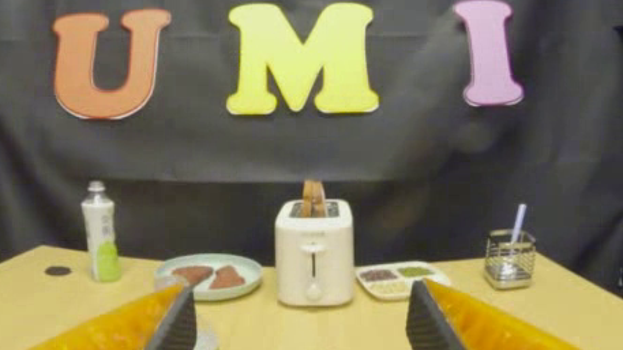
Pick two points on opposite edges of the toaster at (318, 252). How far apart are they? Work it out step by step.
Actual size ≈ 11.6 cm
Opposite edges: (275, 254), (351, 251)
Size in the image = √((351 − 275)² + (254 − 251)²) = 76 px
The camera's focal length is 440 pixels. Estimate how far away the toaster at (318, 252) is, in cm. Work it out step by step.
Distance from the camera = focal length × actual size ÷ size in the image = 440 × 11.6 ÷ 76 = 67.2 cm
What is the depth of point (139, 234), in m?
0.90
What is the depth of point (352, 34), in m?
0.98
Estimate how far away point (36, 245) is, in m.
0.89
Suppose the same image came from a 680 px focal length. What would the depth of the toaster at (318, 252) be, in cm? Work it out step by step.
Distance from the camera = focal length × actual size ÷ size in the image = 680 × 11.6 ÷ 76 = 103.8 cm
